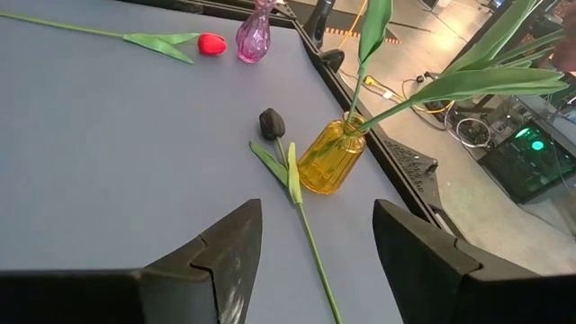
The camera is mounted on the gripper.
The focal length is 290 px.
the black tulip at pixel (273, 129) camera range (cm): 41.0
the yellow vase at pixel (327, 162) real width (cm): 5.7
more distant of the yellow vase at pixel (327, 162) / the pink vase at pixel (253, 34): pink vase
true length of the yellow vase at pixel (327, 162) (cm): 11.8
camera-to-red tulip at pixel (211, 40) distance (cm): 48.0
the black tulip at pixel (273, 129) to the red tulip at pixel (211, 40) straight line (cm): 20.2
